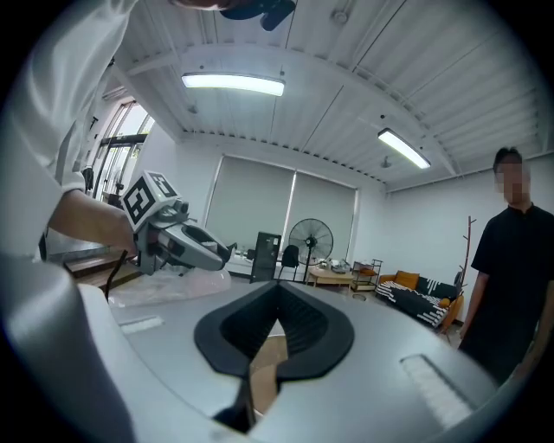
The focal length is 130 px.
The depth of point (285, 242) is 9.3 feet.
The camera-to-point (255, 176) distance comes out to 9.1 feet.
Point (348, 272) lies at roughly 8.8 feet from the camera.
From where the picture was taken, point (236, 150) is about 8.5 feet away.
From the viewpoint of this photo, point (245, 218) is 9.0 feet away.
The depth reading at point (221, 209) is 8.8 feet.
